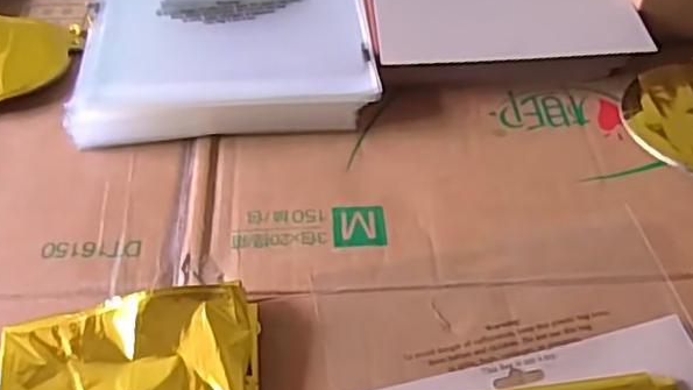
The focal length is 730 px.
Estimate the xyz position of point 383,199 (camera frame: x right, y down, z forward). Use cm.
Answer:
(2.5, 0.3, 49.2)

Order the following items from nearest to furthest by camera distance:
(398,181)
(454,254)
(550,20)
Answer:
(454,254), (398,181), (550,20)

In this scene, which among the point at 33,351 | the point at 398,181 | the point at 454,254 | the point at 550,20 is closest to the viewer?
the point at 33,351

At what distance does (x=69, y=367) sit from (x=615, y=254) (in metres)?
0.323

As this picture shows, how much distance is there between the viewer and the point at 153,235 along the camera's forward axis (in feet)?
1.551

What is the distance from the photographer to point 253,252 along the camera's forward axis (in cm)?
46.0

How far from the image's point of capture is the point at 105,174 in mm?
511

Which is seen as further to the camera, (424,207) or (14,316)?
(424,207)

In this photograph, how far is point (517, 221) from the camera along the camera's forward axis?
1.539 feet

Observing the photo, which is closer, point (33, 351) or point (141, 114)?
point (33, 351)

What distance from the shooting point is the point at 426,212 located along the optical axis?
0.482 metres

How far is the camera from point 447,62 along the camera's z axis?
0.571 m

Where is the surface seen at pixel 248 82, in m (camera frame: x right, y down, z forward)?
(-0.072, -0.083, 0.533)

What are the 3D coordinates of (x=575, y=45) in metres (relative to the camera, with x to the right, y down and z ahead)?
(0.174, -0.113, 0.564)

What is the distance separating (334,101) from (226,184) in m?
0.098

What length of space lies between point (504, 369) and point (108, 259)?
252 millimetres

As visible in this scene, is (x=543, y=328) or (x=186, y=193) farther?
(x=186, y=193)

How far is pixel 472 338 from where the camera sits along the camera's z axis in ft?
1.339

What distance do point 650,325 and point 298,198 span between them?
0.743ft

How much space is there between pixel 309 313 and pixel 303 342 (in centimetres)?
1.9

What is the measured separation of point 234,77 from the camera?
0.534 m

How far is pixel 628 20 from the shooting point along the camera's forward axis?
1.850 feet

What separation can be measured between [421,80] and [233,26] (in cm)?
15.5
